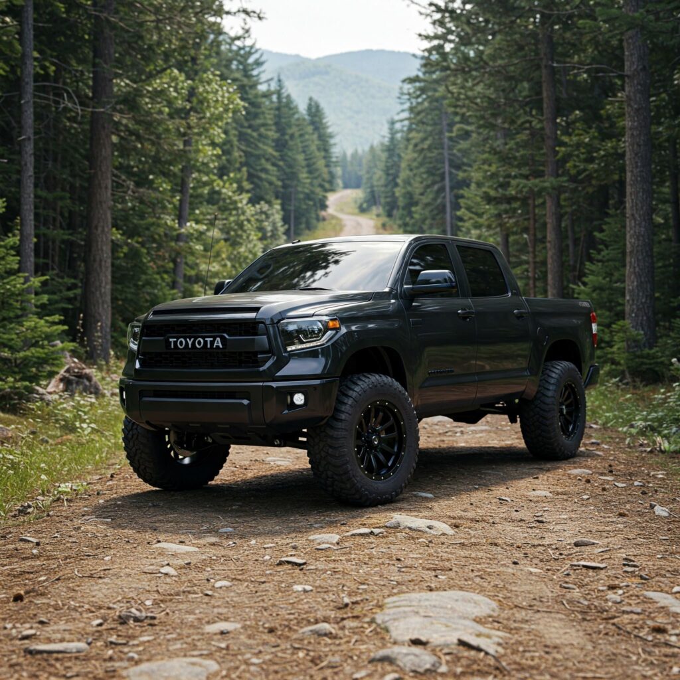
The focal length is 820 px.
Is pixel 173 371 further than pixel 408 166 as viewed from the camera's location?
No

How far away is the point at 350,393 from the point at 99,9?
14268 mm

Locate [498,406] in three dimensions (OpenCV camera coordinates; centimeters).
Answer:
(176, 74, 914)

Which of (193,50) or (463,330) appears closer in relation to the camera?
(463,330)

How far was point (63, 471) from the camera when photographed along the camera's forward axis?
8.27 metres

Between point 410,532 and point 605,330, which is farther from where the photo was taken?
point 605,330

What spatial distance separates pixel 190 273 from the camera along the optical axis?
28891 millimetres

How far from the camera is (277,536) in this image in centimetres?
570

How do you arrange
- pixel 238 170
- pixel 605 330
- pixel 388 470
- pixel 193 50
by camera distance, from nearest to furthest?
pixel 388 470, pixel 605 330, pixel 193 50, pixel 238 170

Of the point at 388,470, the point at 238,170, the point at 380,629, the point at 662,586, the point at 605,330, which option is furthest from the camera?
the point at 238,170

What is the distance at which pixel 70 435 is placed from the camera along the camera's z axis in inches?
406

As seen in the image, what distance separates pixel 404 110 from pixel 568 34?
3873cm

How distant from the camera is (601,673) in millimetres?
3355

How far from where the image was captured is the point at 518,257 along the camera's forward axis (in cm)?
3111

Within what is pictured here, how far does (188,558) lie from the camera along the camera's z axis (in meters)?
5.15

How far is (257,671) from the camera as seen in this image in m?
3.36

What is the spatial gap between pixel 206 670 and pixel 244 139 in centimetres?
6121

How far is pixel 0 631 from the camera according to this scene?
3.91 m

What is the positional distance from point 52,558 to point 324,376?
228cm

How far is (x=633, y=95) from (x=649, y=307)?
158 inches

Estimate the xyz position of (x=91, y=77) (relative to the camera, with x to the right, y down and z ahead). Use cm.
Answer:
(-567, -599, 1875)

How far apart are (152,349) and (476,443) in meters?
5.49

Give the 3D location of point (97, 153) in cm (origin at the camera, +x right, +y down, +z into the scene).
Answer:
(-543, -418, 1845)
